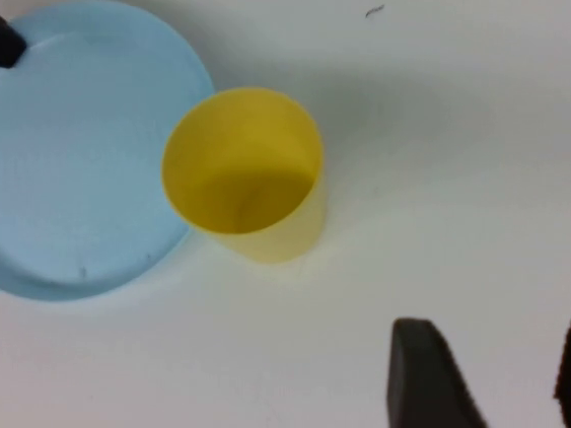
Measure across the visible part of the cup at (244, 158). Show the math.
Real size ≈ 8.4 cm
Edges: (244, 88), (244, 255)
Size in pixels = 255 − 88 = 167 px
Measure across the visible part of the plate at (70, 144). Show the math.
Real size ≈ 20.5 cm
Edges: (42, 299), (96, 0)
Size in pixels = √((96 − 42)² + (299 − 0)²) = 304 px
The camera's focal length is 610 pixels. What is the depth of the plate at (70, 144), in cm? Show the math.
Distance from the camera = focal length × real size / size in pixels = 610 × 20.5 / 304 = 41.1 cm
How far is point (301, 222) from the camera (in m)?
0.296
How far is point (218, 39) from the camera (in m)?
0.416
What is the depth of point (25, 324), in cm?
37.1
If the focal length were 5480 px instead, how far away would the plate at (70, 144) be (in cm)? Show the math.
Distance from the camera = focal length × real size / size in pixels = 5480 × 20.5 / 304 = 369.5 cm
